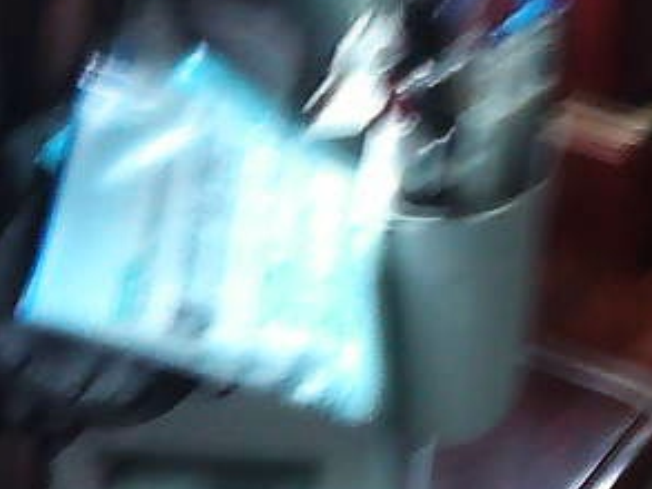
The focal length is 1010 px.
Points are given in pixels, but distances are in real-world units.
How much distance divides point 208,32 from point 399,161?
6.19 inches

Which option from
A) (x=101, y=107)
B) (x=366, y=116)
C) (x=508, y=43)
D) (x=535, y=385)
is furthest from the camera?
(x=535, y=385)

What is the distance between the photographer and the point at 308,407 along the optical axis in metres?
0.314

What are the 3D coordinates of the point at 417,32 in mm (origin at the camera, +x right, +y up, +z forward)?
(33, 76, 366)

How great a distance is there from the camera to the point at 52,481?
0.355m

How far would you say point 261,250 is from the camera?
0.295 metres

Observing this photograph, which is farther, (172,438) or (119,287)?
(172,438)

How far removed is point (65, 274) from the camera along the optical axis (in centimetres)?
26.5

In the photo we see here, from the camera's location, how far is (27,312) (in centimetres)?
25.8

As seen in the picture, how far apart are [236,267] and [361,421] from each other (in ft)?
0.216

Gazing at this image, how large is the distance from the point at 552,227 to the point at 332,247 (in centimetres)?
28.6

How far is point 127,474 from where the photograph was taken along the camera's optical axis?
1.168ft

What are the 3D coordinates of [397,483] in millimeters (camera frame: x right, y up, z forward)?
(24, -79, 331)

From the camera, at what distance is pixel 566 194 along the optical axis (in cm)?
54.4

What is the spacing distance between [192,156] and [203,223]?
0.023 meters

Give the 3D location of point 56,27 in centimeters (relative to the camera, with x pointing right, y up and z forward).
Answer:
(-8.6, 6.9, 34.0)

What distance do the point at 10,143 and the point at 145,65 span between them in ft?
0.154

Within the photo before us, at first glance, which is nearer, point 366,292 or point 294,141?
point 366,292

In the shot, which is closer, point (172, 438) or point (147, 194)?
point (147, 194)

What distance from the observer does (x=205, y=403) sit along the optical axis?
1.046 feet

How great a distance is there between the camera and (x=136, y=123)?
0.301 m

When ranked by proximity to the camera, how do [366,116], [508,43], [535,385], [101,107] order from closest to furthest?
[508,43]
[101,107]
[366,116]
[535,385]

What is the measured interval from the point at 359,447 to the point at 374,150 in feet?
0.316
